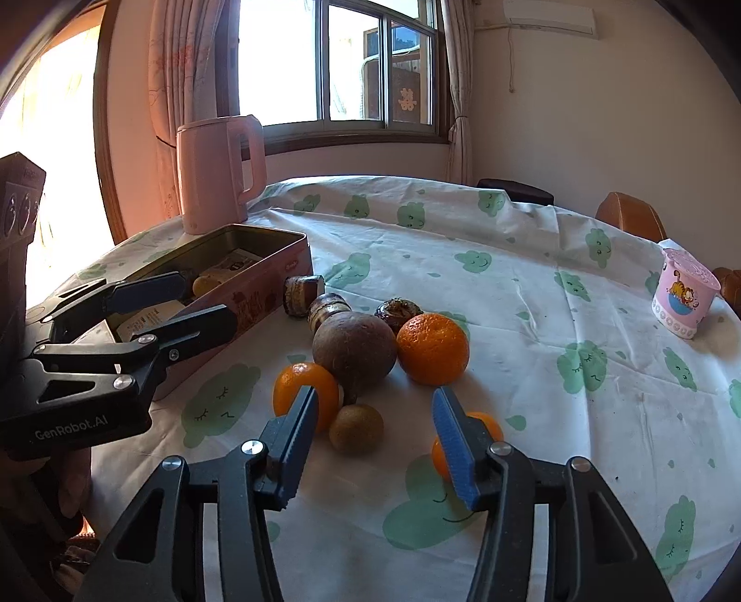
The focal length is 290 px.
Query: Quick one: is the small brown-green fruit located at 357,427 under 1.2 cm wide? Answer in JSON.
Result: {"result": false}
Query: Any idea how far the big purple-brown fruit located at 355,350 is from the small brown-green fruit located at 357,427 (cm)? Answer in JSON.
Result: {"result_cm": 4.0}
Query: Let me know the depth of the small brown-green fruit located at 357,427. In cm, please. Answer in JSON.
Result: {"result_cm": 12.7}
